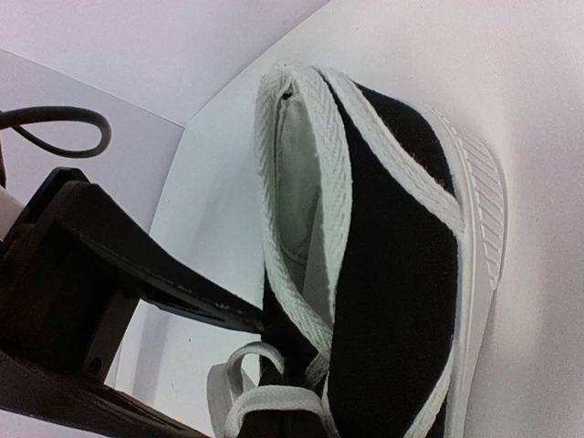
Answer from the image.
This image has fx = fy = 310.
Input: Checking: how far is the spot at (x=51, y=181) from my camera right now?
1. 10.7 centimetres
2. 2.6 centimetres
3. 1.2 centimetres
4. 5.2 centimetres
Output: 1
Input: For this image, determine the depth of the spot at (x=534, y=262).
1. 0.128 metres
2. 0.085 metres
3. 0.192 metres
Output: 2
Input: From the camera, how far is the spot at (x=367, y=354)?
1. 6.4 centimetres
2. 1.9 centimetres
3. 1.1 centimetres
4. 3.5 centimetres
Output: 1
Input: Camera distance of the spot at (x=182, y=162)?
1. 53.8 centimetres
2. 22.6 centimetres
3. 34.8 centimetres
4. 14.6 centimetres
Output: 1
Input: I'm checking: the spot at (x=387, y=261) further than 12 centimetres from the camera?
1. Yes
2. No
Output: 2
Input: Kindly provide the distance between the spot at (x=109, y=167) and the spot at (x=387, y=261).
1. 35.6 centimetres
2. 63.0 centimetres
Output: 2
